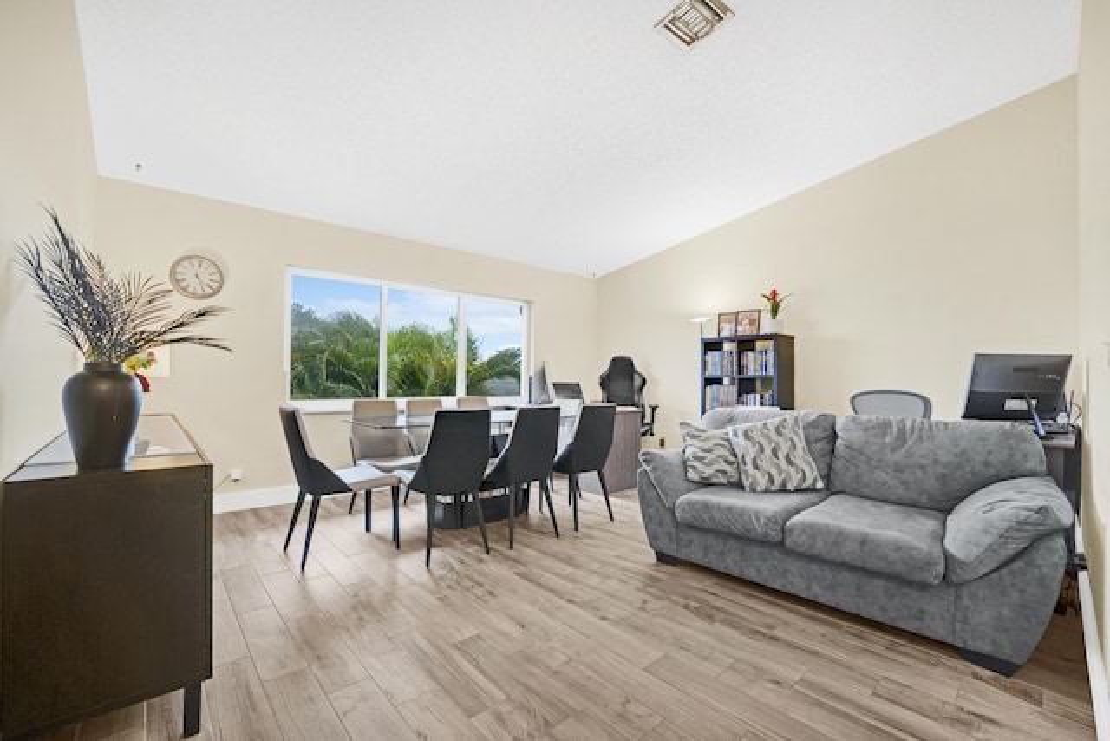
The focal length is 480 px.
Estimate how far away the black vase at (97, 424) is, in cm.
140.4
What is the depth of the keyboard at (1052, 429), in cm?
264.4
